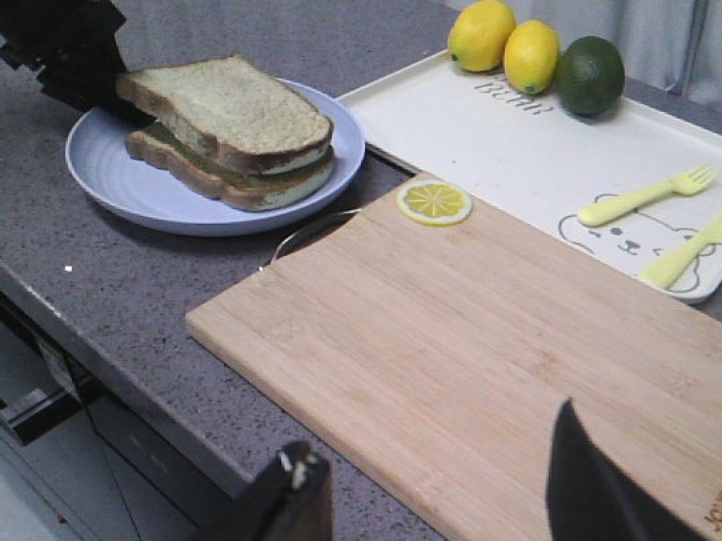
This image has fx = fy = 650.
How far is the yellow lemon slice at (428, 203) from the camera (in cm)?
50.3
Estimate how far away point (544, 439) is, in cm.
35.7
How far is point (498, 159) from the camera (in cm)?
59.3
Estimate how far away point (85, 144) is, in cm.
51.0
